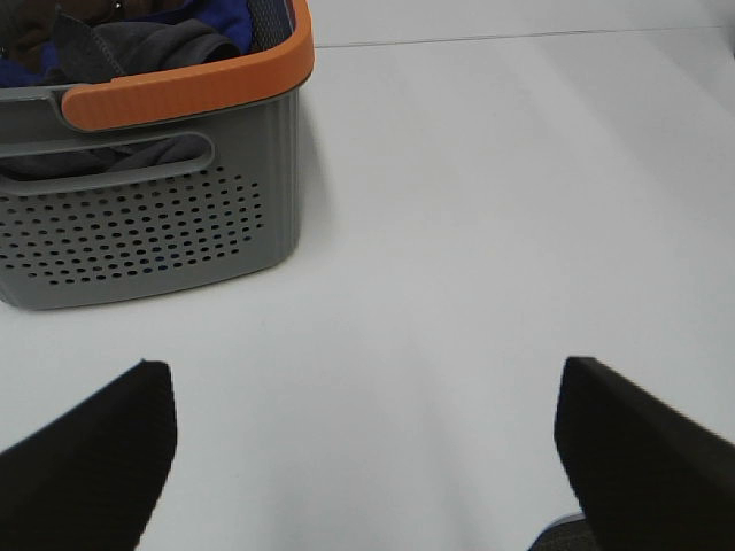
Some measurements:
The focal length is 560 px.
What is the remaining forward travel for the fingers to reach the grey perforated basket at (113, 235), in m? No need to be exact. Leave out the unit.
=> 0.25
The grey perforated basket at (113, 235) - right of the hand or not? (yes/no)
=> No
